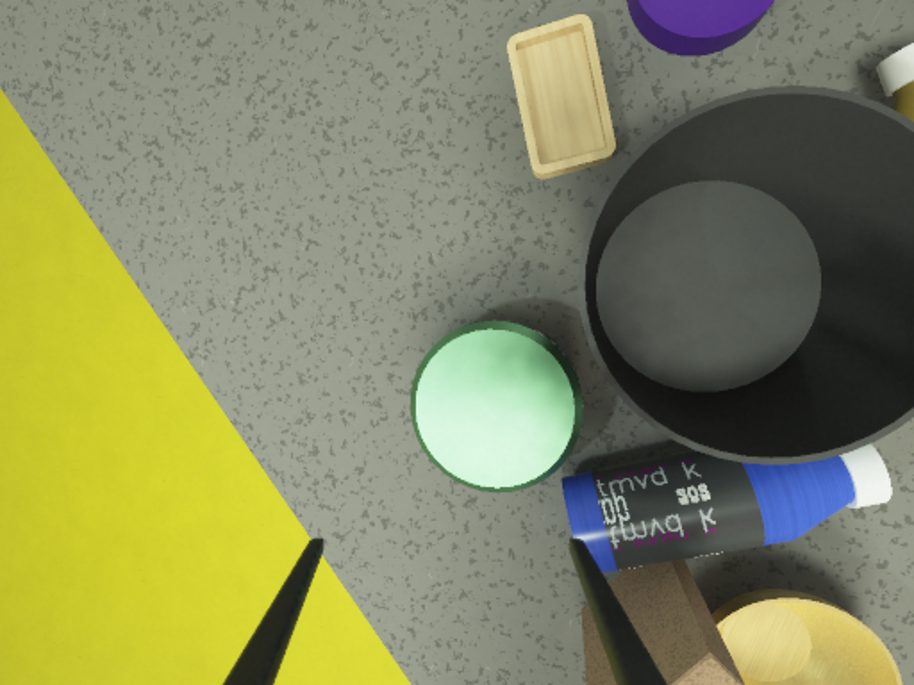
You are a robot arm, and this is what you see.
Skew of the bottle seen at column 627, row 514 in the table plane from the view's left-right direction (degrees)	16
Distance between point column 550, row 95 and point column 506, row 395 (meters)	0.153
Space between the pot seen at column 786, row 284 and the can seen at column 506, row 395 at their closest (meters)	0.016
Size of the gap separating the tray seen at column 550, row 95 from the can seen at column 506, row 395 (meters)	0.075
